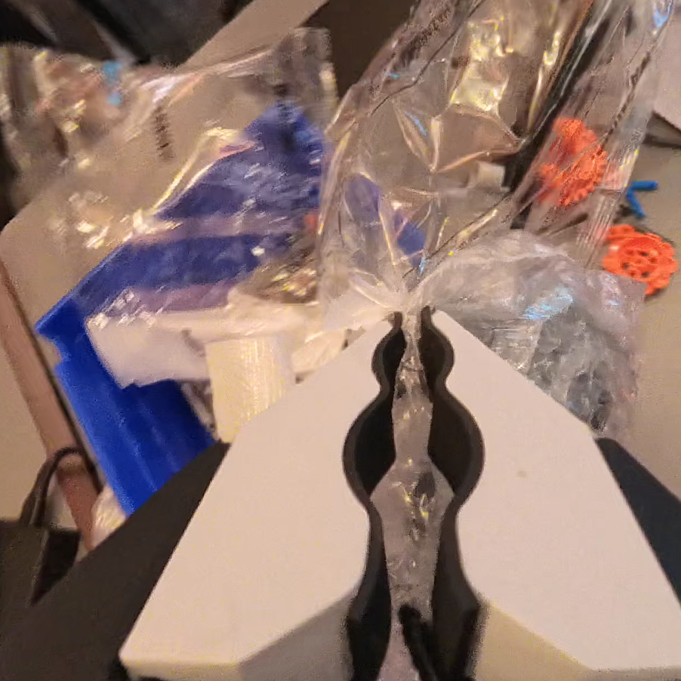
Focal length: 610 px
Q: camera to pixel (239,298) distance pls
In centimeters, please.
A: 36.8 cm.
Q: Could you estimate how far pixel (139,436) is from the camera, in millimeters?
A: 383 mm.
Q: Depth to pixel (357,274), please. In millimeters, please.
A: 158 mm.
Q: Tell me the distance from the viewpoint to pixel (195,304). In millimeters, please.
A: 377 mm.
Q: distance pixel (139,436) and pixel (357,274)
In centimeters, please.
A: 26.8 cm.
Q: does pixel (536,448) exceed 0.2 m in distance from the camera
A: No.
